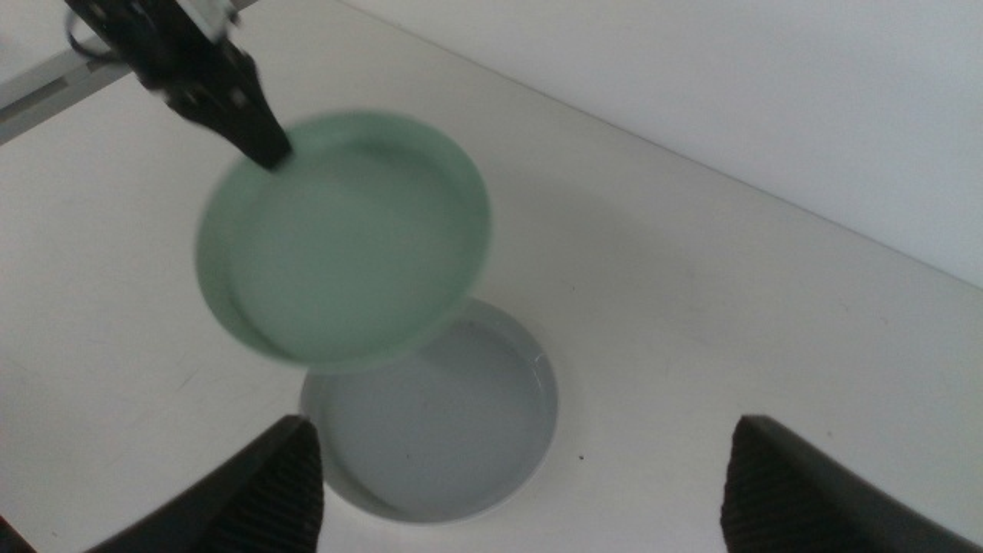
Prompt: Give me the range from the camera to the mint green bowl near 343,238. I need it in cm. Answer in a sentence.
Response: Looking through the camera, the mint green bowl near 343,238 is about 45.4 centimetres away.

Prompt: In order to align with the mint green bowl near 343,238, should the arm translate left or right? Answer in a sentence.
Response: Measured against the claw, the mint green bowl near 343,238 lies left.

